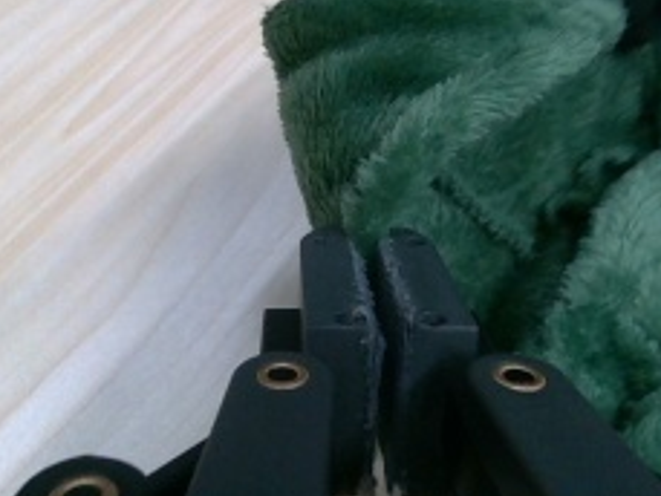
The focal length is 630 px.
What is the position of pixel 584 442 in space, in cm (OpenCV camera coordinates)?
(2.5, 1.9, 6.3)

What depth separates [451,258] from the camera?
140 mm

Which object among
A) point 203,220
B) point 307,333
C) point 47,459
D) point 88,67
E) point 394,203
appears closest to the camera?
point 307,333

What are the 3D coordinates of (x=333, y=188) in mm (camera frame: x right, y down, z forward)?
(0, -11, 121)

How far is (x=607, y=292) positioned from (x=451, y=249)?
33mm

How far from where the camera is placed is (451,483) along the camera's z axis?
0.08 metres

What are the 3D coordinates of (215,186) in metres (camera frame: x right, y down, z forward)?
(-0.039, -0.021, 0.209)

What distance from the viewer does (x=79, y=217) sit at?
196 millimetres

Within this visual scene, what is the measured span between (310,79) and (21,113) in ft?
0.46

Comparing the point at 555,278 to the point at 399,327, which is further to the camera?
the point at 555,278

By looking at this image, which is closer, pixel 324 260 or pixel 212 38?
pixel 324 260

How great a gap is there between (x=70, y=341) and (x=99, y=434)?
28 mm

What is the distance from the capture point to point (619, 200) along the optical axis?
14.2cm

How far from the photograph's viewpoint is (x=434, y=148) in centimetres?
11.3

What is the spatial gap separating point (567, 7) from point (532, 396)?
10.0 cm

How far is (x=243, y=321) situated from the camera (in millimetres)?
185

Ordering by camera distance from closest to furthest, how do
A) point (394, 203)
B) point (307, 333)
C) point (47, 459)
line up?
point (307, 333), point (394, 203), point (47, 459)

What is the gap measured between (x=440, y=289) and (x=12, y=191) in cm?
16.3

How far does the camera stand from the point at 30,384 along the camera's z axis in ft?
0.55

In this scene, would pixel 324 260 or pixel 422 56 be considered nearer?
pixel 324 260

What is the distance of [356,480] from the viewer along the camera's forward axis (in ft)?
0.27

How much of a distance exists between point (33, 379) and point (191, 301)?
4.8cm

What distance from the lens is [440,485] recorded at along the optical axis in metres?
0.08
